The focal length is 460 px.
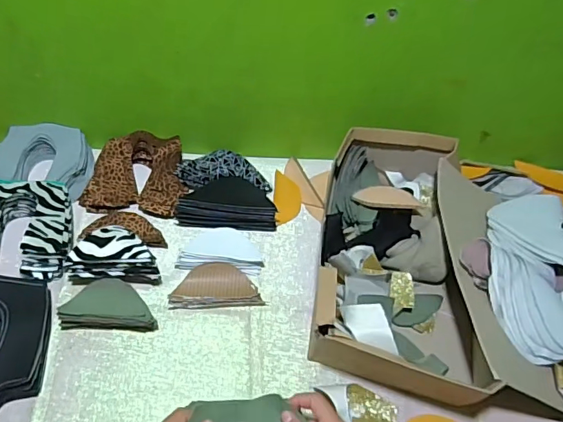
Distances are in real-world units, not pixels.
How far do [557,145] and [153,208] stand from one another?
2.062 ft

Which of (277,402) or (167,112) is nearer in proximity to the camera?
(277,402)

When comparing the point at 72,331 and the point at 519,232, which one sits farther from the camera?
the point at 519,232

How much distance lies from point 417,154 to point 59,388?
60.2 centimetres

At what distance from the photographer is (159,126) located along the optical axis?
0.716m

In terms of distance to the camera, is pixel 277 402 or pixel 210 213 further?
pixel 210 213

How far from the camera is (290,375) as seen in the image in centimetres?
58.8

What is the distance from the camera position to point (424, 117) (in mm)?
726

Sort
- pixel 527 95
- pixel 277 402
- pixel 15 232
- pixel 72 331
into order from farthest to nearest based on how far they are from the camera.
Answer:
pixel 527 95 → pixel 15 232 → pixel 72 331 → pixel 277 402

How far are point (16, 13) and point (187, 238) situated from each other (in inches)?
14.80

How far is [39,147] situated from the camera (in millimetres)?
696

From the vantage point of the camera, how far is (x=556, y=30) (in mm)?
616

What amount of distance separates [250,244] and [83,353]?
10.49 inches

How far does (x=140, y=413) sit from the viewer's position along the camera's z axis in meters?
0.534

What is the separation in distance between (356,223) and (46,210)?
0.446m

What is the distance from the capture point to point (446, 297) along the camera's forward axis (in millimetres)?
672

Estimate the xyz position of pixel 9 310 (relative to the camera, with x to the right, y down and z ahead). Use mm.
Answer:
(-346, 127, 539)

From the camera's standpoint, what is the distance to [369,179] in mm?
745

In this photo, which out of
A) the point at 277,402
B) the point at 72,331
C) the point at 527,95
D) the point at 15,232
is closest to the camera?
the point at 277,402

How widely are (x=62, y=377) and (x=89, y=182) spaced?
295 millimetres

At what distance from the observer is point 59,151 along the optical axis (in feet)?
2.239

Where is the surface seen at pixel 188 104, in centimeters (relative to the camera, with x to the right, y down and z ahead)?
(-14.4, -16.3, 67.8)

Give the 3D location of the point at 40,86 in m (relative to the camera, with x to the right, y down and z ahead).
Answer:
(-0.358, -0.186, 0.624)
